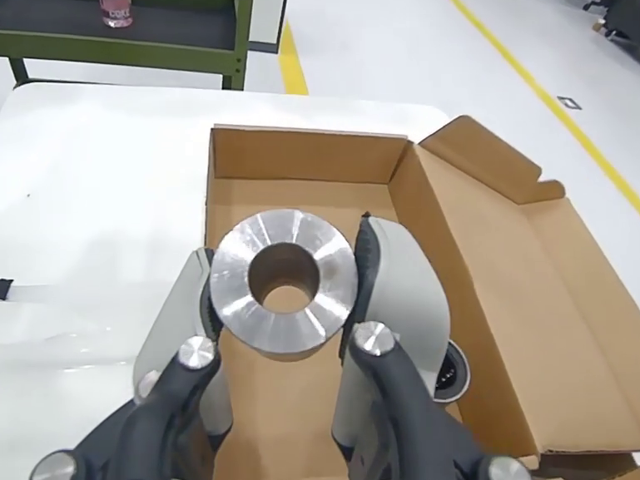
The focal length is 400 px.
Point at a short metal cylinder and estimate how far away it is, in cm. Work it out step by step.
Location: (255, 249)
Edge pixels: (246, 344), (319, 217)
Apparent span = sqrt((319 - 246)^2 + (344 - 217)^2) = 146 px
Real span: about 4.1 cm
Depth = focal length * real span / apparent span = 400 * 4.1 / 146 = 11.2 cm
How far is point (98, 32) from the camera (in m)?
0.921
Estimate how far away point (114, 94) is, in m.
0.509
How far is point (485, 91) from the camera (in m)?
2.053
